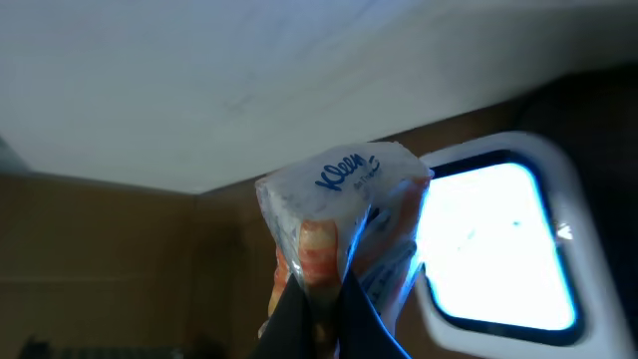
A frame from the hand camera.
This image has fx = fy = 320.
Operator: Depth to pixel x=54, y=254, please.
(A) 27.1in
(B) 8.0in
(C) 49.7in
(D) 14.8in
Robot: A
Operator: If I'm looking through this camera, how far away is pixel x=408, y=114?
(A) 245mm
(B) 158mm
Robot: A
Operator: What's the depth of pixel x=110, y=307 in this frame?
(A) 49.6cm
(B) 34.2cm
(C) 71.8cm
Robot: C
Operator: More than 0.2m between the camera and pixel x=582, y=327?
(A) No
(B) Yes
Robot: A
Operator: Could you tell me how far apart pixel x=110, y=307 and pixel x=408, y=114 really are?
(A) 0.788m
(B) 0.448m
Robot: A
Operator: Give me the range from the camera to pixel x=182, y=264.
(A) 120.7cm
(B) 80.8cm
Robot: B
